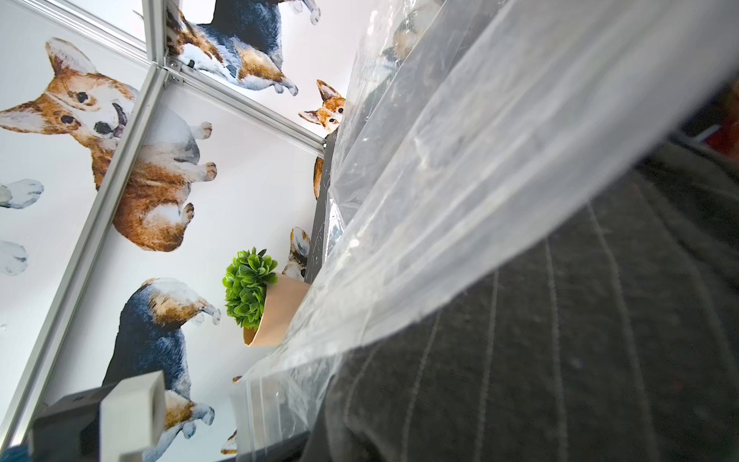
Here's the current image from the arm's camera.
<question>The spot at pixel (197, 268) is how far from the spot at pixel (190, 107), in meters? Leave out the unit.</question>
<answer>0.364</answer>
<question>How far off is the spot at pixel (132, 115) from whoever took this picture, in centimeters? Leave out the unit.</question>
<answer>53.3</answer>
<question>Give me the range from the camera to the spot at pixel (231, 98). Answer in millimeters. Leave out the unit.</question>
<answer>673</answer>
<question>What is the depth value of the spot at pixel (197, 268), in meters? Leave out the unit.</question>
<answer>0.578</answer>
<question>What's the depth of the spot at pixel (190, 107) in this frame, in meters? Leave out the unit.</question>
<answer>0.627</answer>
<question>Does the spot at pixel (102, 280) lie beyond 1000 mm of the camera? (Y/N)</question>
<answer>N</answer>
